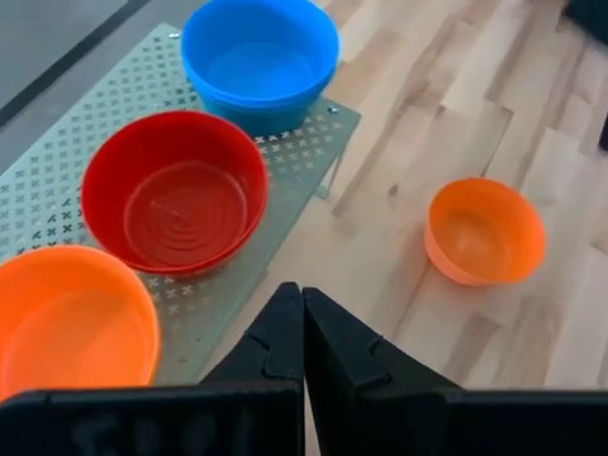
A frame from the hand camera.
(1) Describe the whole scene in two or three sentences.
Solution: A grey rack with a pattern of holes runs diagonally across the left side, holding blue, red and orange bowls. A smaller orange bowl sits by itself on the light brown plank-patterned surface to the right. Black gripper parts reach in from the bottom edge.
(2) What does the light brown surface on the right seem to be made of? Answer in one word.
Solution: Wood
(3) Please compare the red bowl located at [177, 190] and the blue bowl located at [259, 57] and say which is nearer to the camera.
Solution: The red bowl is the nearer one.
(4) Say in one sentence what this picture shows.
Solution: Colourful bowls sit on a perforated grey rack and on the surface beside it, with a black gripper at the bottom of the view.
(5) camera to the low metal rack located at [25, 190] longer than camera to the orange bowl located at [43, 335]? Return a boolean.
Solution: True
